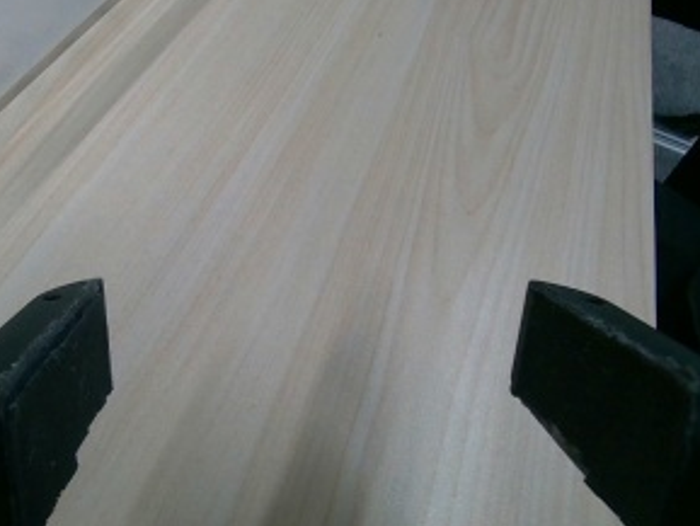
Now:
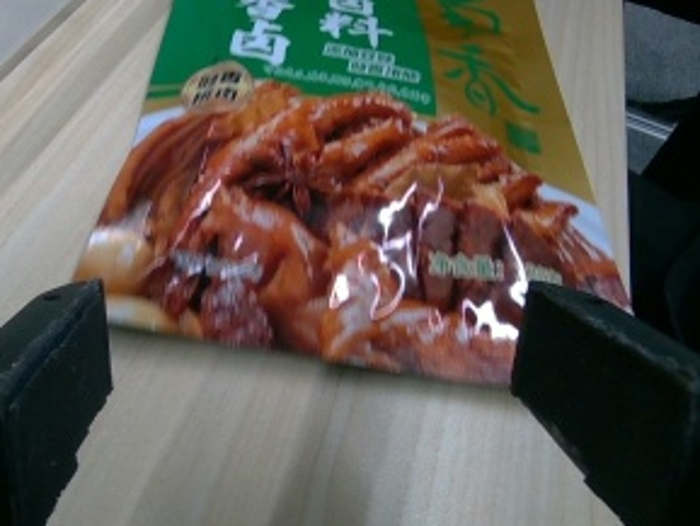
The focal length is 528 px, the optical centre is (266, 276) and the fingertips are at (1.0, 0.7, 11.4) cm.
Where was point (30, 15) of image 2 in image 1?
[71, 8]
